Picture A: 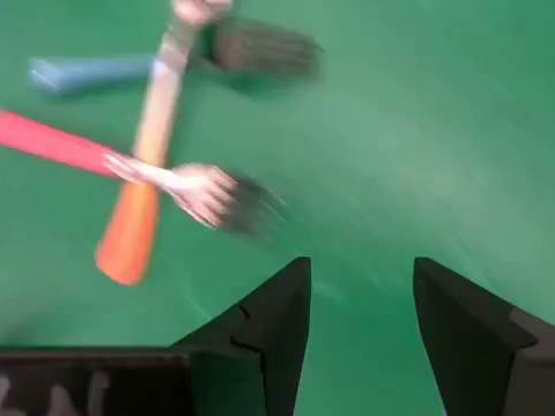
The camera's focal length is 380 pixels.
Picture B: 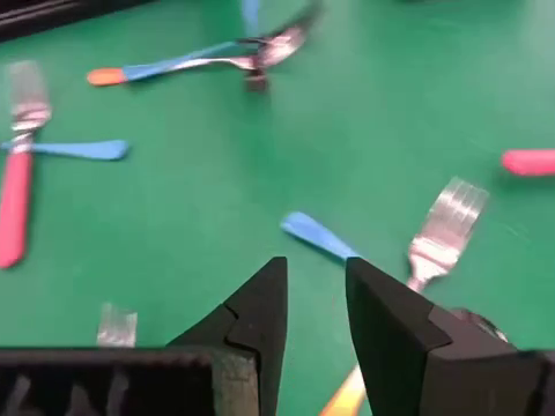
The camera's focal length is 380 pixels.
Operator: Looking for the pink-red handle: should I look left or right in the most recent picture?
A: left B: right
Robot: A
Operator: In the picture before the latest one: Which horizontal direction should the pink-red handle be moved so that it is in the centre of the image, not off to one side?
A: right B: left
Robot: A
